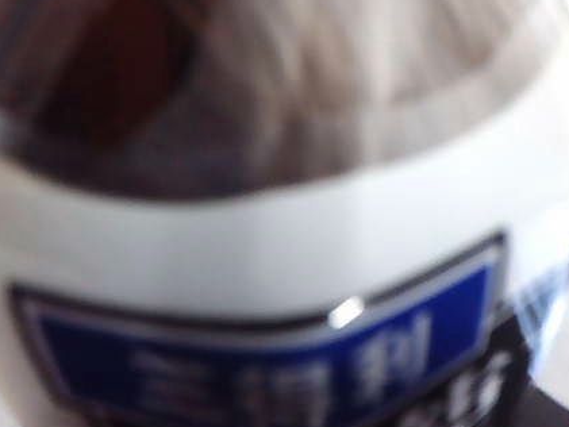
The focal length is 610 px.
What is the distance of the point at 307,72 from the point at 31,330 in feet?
0.283

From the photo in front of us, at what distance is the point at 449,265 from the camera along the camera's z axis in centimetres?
15.8

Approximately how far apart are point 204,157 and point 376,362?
60 millimetres

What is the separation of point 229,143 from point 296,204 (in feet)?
0.072

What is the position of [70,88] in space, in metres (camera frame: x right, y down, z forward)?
(-0.047, -0.028, 0.136)

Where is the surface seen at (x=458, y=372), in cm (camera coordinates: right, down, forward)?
(2.8, 2.5, 9.8)

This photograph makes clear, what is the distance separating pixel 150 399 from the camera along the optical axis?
0.095 meters

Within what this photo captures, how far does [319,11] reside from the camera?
16.3 centimetres

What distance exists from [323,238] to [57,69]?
7.2 centimetres

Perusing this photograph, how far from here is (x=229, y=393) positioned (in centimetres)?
8.8

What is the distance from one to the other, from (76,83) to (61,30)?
0.015 metres

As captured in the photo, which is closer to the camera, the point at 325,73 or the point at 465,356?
the point at 465,356

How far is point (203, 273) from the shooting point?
0.374ft

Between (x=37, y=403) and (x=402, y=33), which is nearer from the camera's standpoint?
(x=37, y=403)

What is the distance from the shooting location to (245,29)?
14.5cm

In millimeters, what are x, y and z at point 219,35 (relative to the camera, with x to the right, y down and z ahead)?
(-15, -42, 141)

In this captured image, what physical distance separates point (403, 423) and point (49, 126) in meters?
0.098

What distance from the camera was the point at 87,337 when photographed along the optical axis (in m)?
0.105

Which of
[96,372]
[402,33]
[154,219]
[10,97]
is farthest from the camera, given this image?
[402,33]

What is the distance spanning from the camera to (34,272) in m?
0.122

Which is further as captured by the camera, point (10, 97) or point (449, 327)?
point (10, 97)

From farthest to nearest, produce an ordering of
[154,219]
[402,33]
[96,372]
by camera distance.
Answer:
1. [402,33]
2. [154,219]
3. [96,372]

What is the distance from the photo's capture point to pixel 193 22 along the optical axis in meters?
0.139
